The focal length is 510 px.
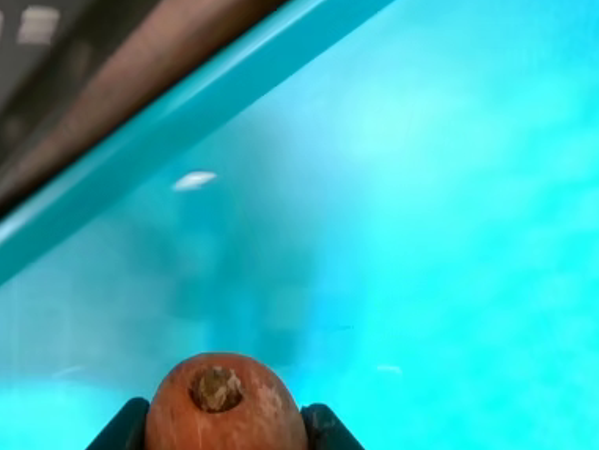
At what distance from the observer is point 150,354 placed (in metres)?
0.132

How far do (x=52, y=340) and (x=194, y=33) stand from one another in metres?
0.083

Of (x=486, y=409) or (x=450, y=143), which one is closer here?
(x=450, y=143)

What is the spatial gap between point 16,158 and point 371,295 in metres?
0.094

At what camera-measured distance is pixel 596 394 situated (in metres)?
0.172

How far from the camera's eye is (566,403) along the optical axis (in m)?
0.171

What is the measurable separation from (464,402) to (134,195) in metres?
0.117

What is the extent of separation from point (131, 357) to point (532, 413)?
12.6 cm

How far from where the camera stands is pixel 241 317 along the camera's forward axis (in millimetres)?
134

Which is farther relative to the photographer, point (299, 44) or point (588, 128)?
point (588, 128)

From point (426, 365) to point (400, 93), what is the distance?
0.259ft

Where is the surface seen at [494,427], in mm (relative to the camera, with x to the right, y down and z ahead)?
(61, 64, 169)

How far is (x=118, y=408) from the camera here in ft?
0.446

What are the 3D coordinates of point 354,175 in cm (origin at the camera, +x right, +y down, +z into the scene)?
(1.2, -1.2, 12.5)

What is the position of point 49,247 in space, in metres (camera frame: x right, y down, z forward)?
(-0.059, 0.005, 0.114)

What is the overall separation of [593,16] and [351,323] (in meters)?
0.090

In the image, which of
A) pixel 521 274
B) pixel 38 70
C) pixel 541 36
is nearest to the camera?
pixel 38 70

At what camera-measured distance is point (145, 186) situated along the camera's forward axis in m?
0.115

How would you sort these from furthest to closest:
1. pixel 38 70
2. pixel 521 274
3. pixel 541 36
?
pixel 521 274
pixel 541 36
pixel 38 70

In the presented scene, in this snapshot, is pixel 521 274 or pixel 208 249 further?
pixel 521 274

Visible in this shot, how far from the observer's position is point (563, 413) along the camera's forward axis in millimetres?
173

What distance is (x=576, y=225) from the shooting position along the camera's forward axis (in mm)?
145

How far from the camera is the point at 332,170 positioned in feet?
0.406
